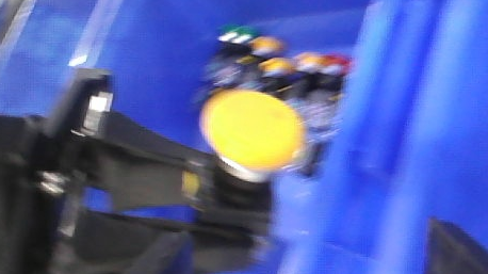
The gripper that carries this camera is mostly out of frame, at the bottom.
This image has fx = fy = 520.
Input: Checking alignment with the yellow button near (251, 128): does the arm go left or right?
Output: left
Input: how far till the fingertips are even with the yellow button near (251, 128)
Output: 3.0 in
